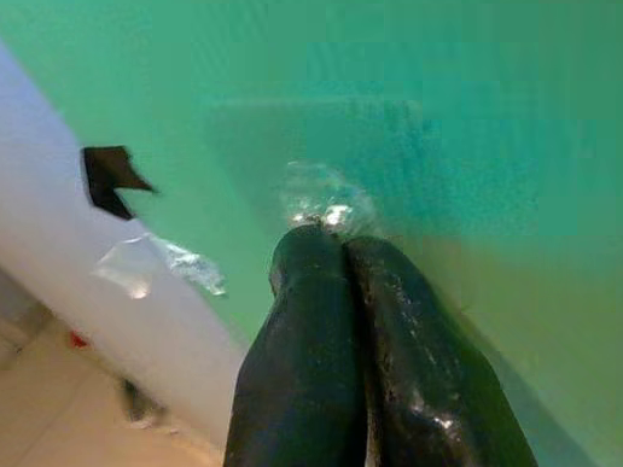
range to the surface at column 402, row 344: 68mm
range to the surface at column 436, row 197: 82mm
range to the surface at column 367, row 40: 66mm
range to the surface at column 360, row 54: 69mm
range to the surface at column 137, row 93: 112mm
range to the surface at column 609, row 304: 79mm
